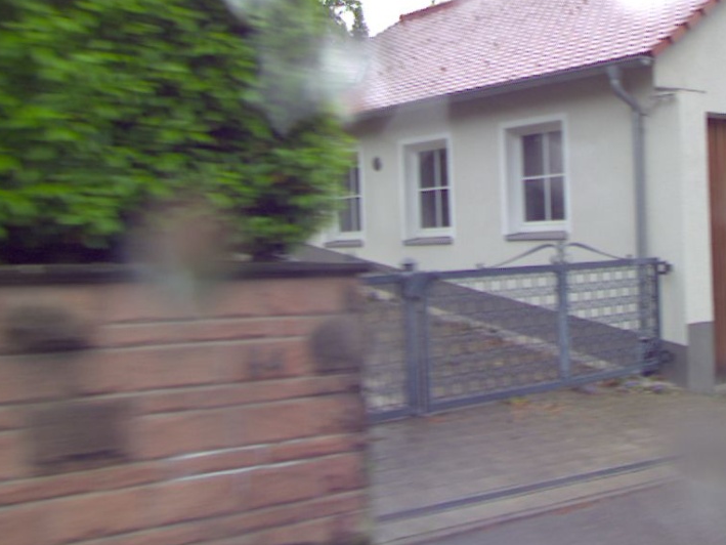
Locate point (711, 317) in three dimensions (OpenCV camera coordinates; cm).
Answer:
(366, 45, 1038)

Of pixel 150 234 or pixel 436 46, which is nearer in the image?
pixel 150 234

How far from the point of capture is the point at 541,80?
35.0 feet

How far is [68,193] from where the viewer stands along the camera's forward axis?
13.9ft

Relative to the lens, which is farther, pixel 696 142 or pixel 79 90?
pixel 696 142

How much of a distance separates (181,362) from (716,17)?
301 inches

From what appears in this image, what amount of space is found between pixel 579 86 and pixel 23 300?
24.5 ft

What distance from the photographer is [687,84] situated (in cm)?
925

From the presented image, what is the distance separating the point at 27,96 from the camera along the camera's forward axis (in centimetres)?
417

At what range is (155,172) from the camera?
4.61 m

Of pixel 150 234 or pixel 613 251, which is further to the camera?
pixel 613 251

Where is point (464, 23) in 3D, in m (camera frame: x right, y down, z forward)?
(1.53, -3.60, 15.05)

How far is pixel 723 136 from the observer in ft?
34.8

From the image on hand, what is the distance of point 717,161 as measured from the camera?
10552 mm

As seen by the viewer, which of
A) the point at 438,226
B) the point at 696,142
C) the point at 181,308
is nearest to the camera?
the point at 181,308

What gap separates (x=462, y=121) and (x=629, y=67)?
2583mm

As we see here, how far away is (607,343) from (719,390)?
1.24 m

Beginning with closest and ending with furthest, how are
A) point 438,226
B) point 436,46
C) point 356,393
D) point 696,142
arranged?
point 356,393 < point 696,142 < point 438,226 < point 436,46

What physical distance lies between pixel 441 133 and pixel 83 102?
8.24 m

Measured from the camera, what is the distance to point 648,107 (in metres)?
9.59

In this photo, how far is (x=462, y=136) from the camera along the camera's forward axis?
11.9 meters

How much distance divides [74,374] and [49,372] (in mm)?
107

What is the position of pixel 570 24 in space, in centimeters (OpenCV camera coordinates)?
(241, -276, 1146)
